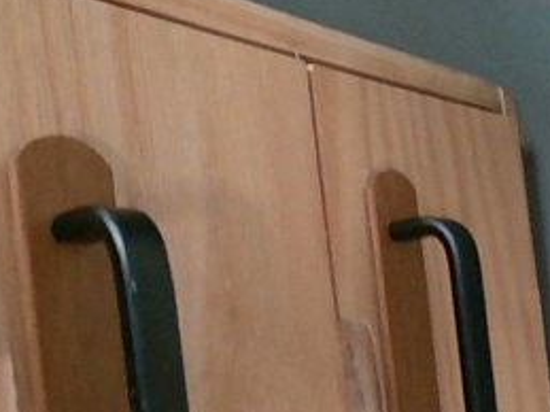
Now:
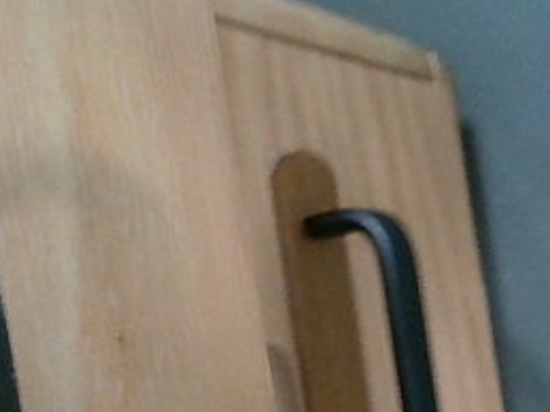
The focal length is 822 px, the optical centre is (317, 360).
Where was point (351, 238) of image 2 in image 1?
[426, 241]
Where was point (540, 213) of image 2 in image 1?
out of view
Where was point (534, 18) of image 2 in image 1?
out of view
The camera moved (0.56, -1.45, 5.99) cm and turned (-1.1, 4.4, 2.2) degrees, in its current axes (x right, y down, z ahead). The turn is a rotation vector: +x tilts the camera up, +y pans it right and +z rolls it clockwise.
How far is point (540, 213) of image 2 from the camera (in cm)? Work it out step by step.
In image 1: out of view, so can't triangulate
Estimated depth ≈ 34.5 cm
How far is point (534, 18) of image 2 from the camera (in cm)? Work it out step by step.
In image 1: out of view, so can't triangulate
Estimated depth ≈ 33.6 cm
